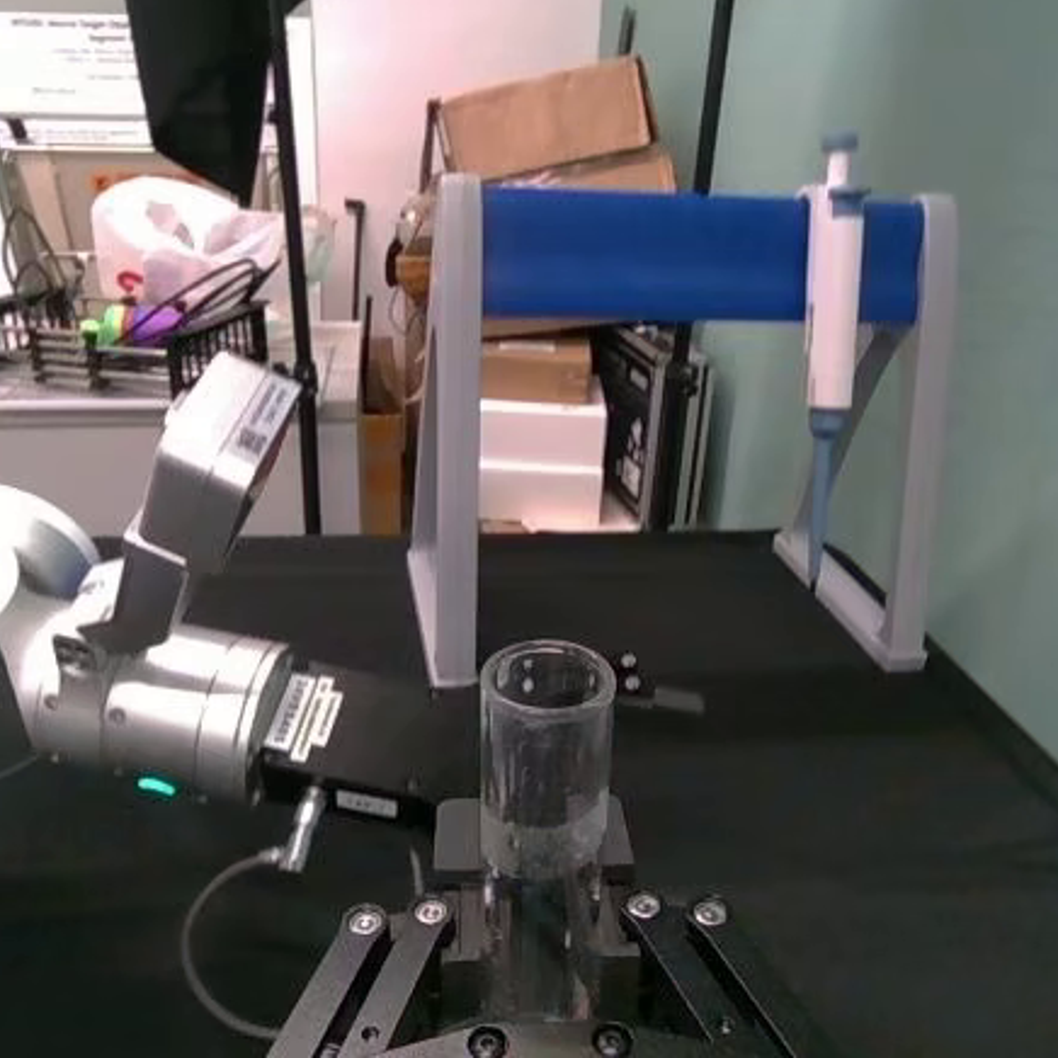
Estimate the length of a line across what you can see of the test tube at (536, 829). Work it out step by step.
True span ≈ 1.8 cm
Edge pixels: (481, 829), (603, 829)
Apparent span = 603 − 481 = 122 px
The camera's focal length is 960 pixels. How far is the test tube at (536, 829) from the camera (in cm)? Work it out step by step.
Depth = focal length × true span / apparent span = 960 × 1.8 / 122 = 14.2 cm
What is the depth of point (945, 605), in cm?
106.1
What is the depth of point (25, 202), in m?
1.637
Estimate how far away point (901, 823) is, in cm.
46.4
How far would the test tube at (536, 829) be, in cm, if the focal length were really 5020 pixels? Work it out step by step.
Depth = focal length × true span / apparent span = 5020 × 1.8 / 122 = 74.1 cm
